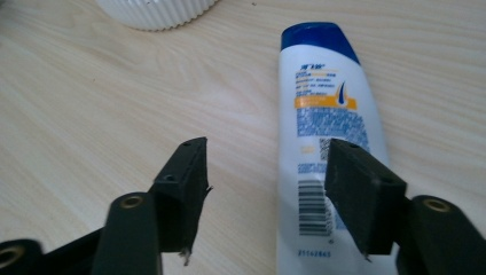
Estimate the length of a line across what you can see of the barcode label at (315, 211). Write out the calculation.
Actual size ≈ 2.5 cm
Opposite edges: (314, 181), (316, 235)
Apparent size = √((316 - 314)² + (235 - 181)²) = 54 px
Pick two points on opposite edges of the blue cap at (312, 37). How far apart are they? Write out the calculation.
Actual size ≈ 4.4 cm
Opposite edges: (283, 32), (349, 44)
Apparent size = √((349 - 283)² + (44 - 32)²) = 67 px
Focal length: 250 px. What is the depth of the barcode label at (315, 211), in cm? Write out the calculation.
Distance = focal length · actual size / apparent size = 250 · 2.5 / 54 = 11.6 cm
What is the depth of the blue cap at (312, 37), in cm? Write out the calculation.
Distance = focal length · actual size / apparent size = 250 · 4.4 / 67 = 16.4 cm
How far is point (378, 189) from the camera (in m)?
0.07
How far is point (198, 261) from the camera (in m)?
0.15
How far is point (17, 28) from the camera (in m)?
0.29
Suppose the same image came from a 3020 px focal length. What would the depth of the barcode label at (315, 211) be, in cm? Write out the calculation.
Distance = focal length · actual size / apparent size = 3020 · 2.5 / 54 = 139.8 cm
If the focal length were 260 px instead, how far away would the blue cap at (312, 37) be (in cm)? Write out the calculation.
Distance = focal length · actual size / apparent size = 260 · 4.4 / 67 = 17.1 cm
